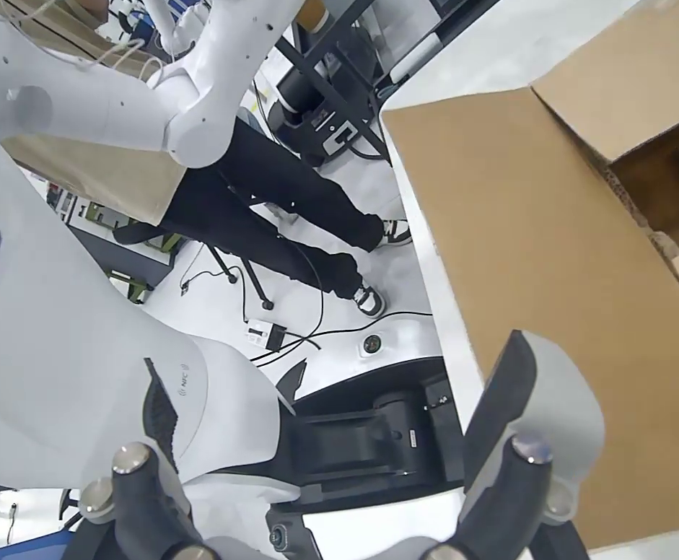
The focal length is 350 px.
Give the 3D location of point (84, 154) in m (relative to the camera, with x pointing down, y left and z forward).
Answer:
(-0.247, 0.507, 0.690)

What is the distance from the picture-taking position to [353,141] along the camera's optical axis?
1610 millimetres

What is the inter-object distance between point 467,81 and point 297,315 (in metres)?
1.10

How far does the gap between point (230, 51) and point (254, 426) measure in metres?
0.50

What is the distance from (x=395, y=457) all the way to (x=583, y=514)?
27.83 inches

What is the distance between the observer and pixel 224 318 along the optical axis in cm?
181.9

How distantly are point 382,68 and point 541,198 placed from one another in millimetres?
1369

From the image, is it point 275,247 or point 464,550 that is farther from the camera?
point 275,247

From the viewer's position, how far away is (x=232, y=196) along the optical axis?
3.055 feet

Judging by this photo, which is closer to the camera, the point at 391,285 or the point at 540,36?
the point at 540,36

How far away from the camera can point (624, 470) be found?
0.13m

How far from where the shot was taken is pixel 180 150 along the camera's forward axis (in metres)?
0.50

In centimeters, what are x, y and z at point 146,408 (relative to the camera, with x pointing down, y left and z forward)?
(3.6, 5.4, 9.1)

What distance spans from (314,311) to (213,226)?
24.80 inches

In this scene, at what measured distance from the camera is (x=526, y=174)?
230 millimetres

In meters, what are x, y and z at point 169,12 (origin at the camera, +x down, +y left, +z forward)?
(-1.027, 0.658, 1.371)

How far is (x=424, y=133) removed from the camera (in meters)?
0.26

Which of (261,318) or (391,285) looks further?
(261,318)

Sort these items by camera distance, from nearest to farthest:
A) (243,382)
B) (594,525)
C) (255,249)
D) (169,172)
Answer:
(594,525), (243,382), (169,172), (255,249)

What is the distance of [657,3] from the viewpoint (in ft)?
0.76

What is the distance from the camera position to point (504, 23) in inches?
22.26

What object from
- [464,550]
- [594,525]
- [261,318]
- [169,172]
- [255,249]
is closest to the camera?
[464,550]

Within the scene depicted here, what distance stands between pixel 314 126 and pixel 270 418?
4.118 ft
